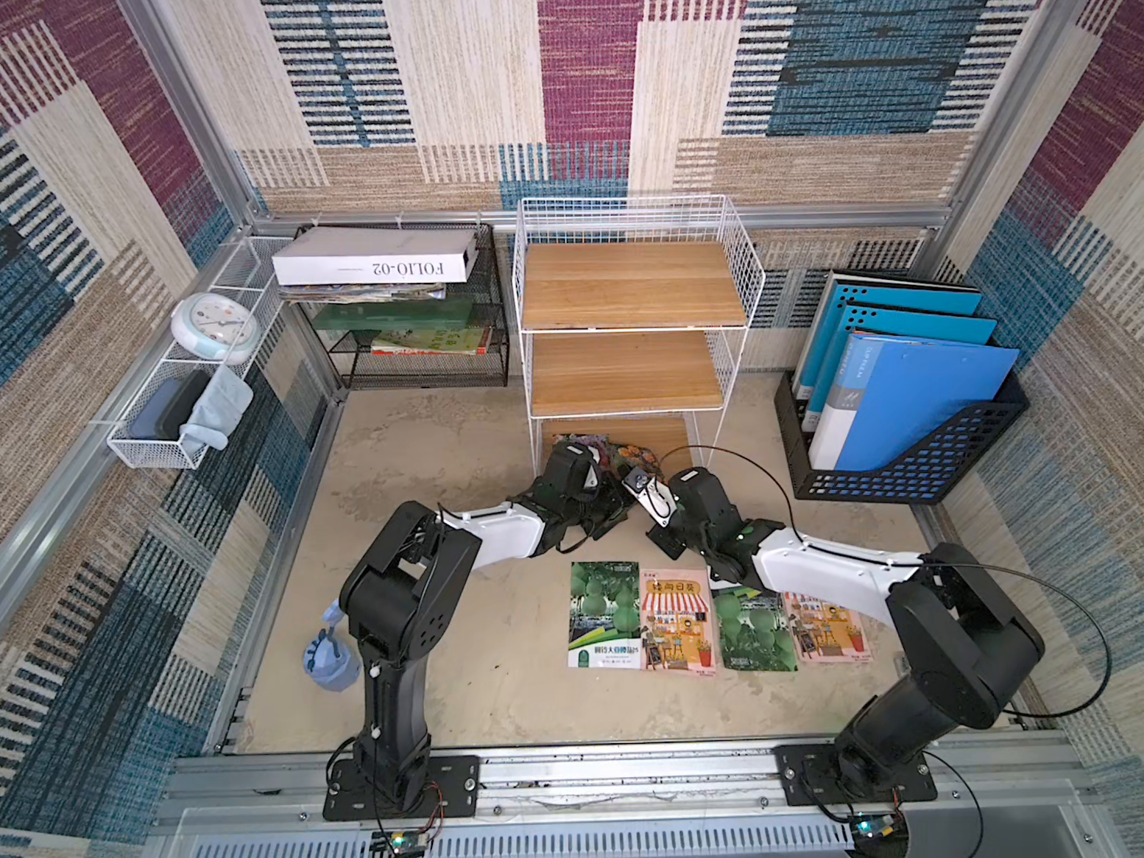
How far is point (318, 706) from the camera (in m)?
0.822
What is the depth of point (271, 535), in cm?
101.9
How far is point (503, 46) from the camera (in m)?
0.761
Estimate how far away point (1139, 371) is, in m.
0.665
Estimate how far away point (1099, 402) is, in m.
0.719
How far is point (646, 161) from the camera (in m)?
0.898
